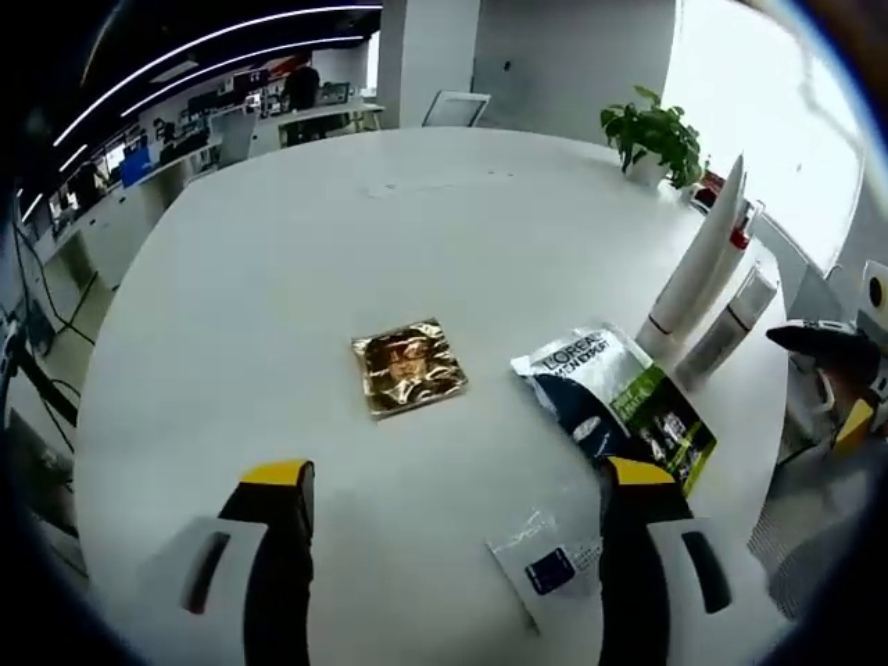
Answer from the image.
Tell me how wide the small gold packet seen at [411, 368] is. (Unit: mm) Return JSON.
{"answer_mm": 62}
I need to know which is nearer the camera, the small gold packet seen at [411, 368] or the potted plant seen at [658, 146]. Return JSON.
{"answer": "small gold packet"}
